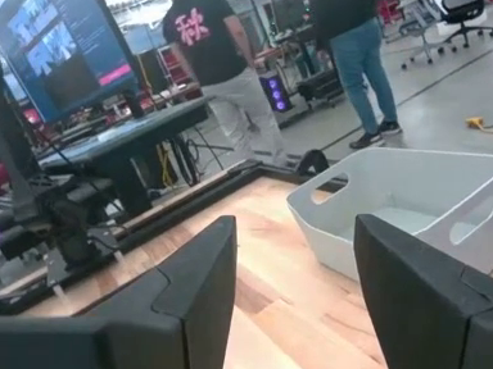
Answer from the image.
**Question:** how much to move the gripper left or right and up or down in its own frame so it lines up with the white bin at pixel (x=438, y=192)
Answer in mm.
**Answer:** The sideways and vertical offset from the gripper's axis to the white bin at pixel (x=438, y=192) is 181 mm to the right and 133 mm down.

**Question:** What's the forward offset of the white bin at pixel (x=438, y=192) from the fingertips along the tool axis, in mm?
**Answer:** Along the gripper's pointing direction, the white bin at pixel (x=438, y=192) lies ahead of the fingertips by 300 mm.

